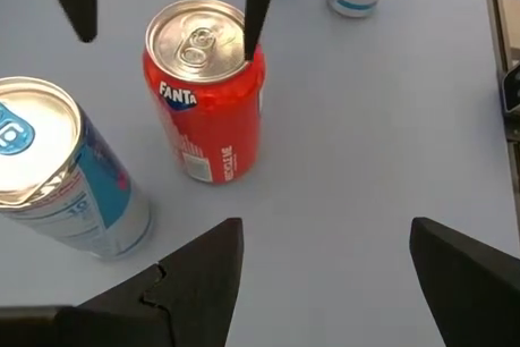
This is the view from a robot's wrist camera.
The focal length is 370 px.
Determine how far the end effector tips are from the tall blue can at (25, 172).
4.2 in
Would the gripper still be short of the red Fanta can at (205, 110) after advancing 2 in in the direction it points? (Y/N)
Y
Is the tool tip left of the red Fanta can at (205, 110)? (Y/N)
N
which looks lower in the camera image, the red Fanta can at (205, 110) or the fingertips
the fingertips
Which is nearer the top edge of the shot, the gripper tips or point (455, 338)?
the gripper tips
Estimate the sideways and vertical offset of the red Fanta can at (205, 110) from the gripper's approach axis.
2.1 in to the left and 0.9 in up
